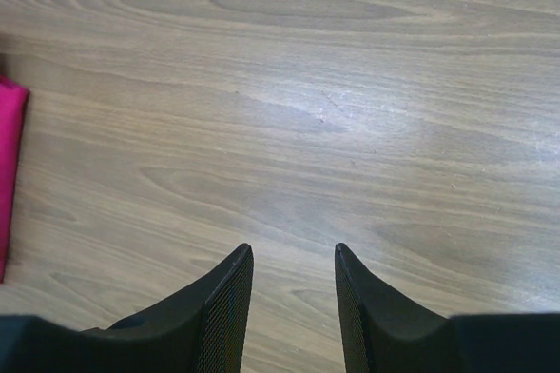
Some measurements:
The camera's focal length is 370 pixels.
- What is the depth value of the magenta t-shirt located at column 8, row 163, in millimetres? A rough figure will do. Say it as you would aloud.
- Three hundred ninety-three millimetres.
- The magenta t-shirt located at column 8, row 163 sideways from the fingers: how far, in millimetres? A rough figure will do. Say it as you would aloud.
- Three hundred eleven millimetres to the left.
